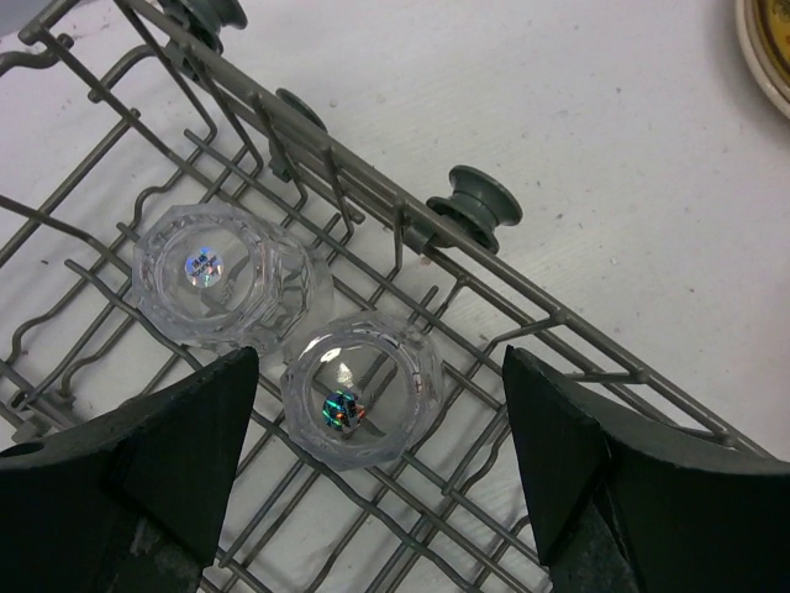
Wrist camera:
the grey roller knob seen at (482, 206) left or right of hand - Right.
range to the dish rack seen at (440, 530) from gripper tips - 0.108 metres.
the grey roller knob seen at (482, 206) distance along gripper axis - 0.044 metres.
